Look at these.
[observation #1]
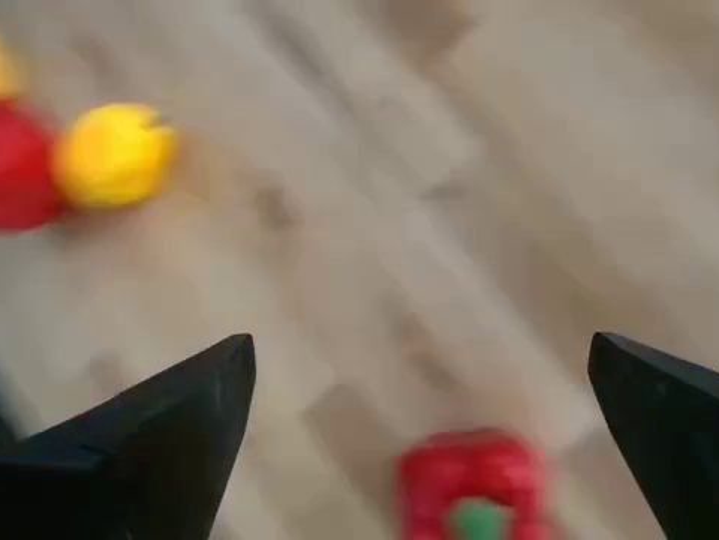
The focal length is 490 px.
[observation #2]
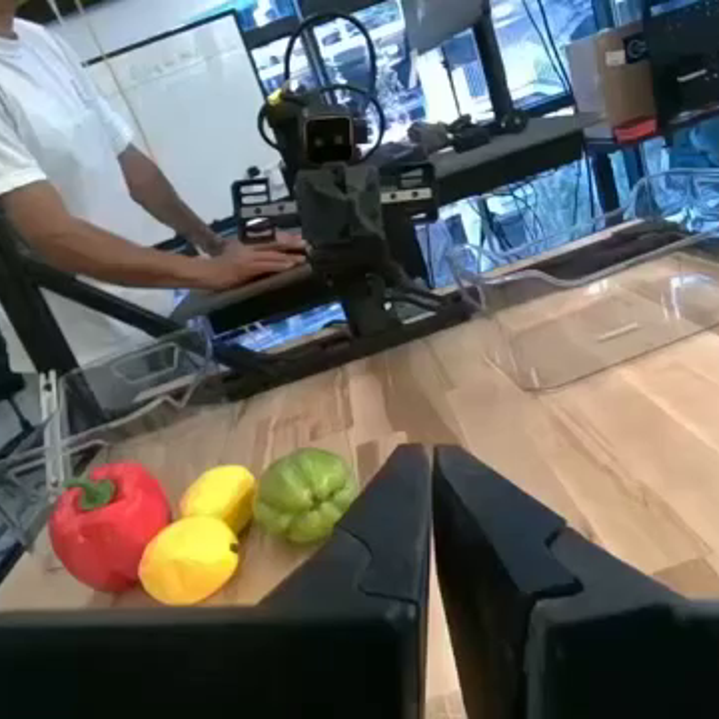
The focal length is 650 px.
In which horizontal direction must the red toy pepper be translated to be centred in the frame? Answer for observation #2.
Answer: right
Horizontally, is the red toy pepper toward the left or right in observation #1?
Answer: right
